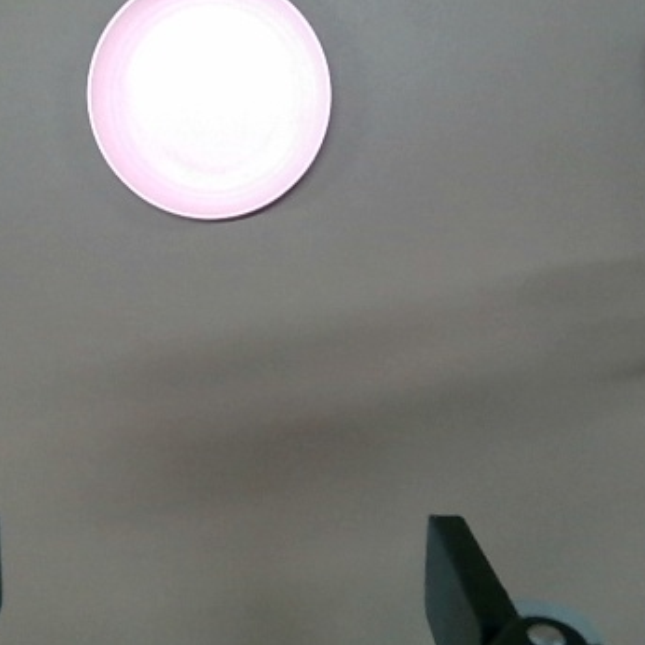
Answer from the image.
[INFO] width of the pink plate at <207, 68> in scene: 19.7 centimetres
